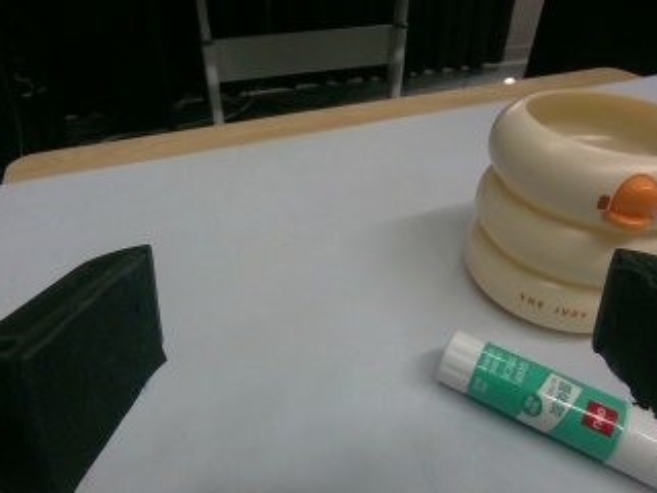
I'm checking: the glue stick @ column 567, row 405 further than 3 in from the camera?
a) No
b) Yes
b
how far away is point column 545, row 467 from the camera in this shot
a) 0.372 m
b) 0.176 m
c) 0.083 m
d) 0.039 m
b
